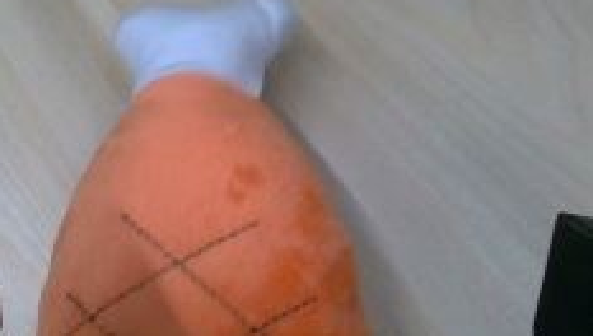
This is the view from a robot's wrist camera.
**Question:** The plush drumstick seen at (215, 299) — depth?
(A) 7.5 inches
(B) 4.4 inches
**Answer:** B

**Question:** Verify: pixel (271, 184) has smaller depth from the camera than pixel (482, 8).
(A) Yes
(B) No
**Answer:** A

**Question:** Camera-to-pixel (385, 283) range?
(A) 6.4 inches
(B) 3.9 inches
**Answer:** A

